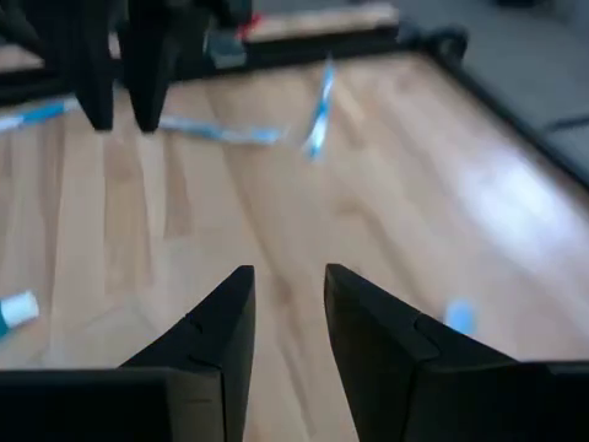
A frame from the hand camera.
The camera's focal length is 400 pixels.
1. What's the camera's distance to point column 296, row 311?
Approximately 33.2cm
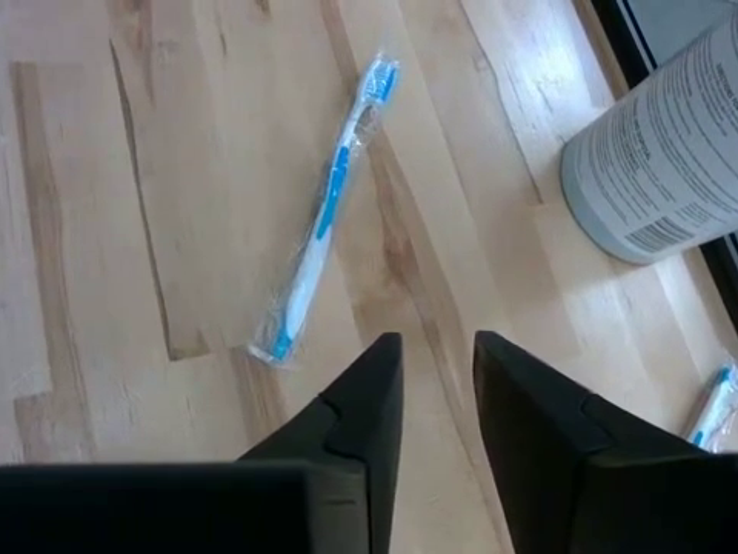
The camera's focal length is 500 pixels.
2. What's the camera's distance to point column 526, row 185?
Approximately 31.8cm
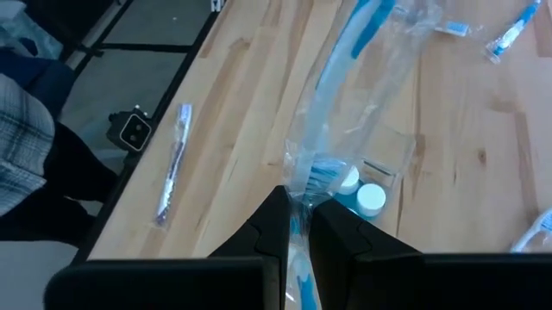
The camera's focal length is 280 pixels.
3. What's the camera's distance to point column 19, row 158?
Approximately 60.9cm
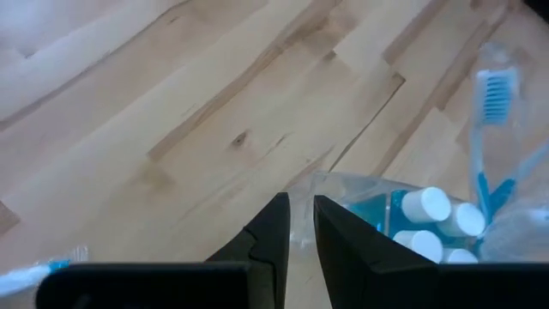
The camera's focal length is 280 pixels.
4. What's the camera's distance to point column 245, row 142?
Approximately 26.2cm
